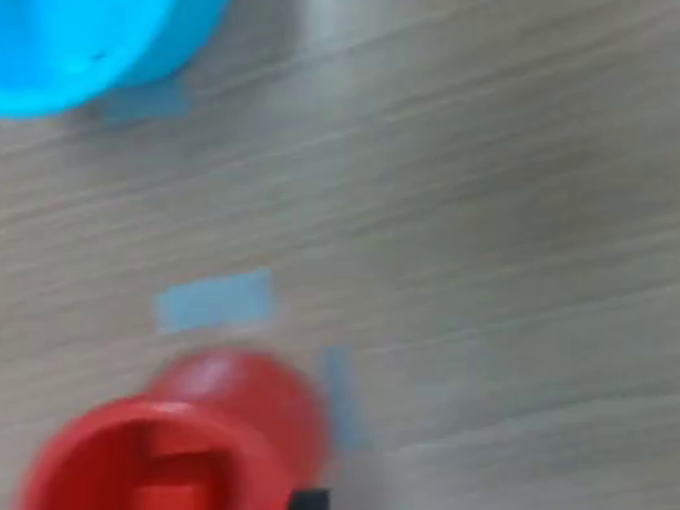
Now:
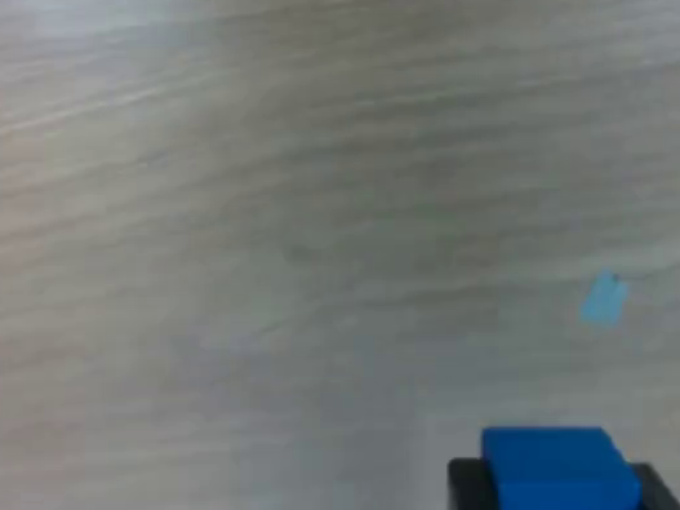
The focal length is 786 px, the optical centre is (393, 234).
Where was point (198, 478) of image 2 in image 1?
out of view
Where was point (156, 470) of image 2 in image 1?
[649, 255]
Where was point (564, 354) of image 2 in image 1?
out of view
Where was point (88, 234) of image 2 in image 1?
[607, 55]
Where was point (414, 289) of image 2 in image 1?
out of view
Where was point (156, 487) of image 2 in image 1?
[648, 269]
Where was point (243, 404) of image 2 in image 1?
out of view
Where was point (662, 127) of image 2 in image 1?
out of view
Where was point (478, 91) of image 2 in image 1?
out of view
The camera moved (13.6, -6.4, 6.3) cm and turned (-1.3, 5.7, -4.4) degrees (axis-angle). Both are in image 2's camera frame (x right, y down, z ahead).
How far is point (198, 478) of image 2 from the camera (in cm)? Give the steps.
Match in image 1: out of view, so can't triangulate
Estimated depth ≈ 24.2 cm
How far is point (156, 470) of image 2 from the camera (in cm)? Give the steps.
Match in image 1: (649, 255)
Lens distortion: small
Corrected for the turn = (649, 255) rotated by (1.3, -5.7, 4.4) degrees = (563, 253)
Disparity in x = 563 − 156 = 407 px
Pixels from centre = 563 − 393 = 170 px
Depth = (focal length × move right − pixels from centre × move ahead) / disparity = (786 × 13.6 − 170 × 6.3) / 407 = (10689.6 − 1071) / 407 = 9618.6 / 407 = 23.6 cm
